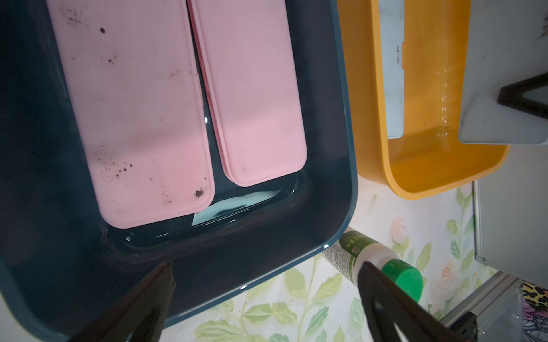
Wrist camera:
Query: What's the remaining forward stroke to the pink pencil case at (240, 29)? No need to be exact.
Result: 15 cm
Query: With depth held fixed, what translation aligns the gripper with the pink pencil case at (240, 29)? No need to be exact.
Result: 2 cm left; 11 cm up
